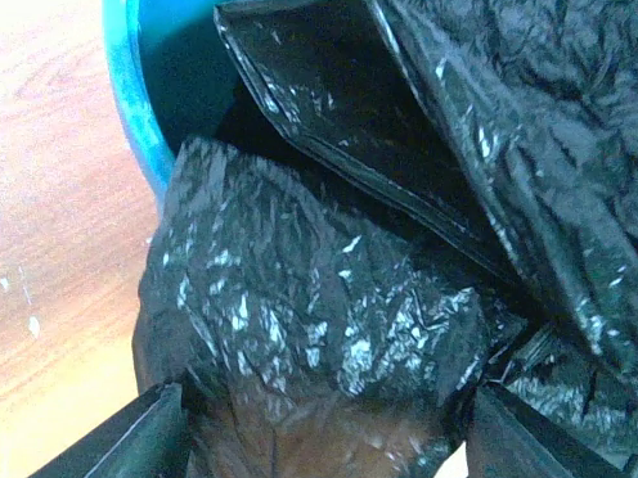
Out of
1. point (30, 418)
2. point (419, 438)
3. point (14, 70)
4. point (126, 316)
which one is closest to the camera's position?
point (419, 438)

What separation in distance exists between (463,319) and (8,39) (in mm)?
493

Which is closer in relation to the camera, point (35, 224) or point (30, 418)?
point (30, 418)

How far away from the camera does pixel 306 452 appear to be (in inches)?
3.47

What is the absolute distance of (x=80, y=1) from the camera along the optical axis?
0.47 meters

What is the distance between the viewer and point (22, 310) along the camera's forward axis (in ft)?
1.13

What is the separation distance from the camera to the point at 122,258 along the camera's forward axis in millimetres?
378

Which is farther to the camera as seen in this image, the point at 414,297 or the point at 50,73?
the point at 50,73

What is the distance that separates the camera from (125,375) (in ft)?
1.13

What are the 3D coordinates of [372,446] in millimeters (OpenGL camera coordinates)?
(9, -36, -87)

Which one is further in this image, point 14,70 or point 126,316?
point 14,70

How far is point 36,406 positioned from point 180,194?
0.962ft

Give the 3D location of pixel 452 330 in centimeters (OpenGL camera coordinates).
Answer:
(2.4, -1.6, -8.9)

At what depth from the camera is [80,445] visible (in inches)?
2.80

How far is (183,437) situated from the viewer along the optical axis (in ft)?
0.29

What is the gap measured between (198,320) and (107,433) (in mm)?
24

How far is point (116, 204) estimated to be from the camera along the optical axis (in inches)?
15.55

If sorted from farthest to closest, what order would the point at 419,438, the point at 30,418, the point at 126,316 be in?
the point at 126,316
the point at 30,418
the point at 419,438

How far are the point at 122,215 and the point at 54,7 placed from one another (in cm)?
23.0

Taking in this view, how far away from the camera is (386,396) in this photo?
87 millimetres

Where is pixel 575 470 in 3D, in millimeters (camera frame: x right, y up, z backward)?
(33, -30, -64)

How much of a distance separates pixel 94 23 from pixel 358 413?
495mm

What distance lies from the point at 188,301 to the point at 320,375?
0.091 feet
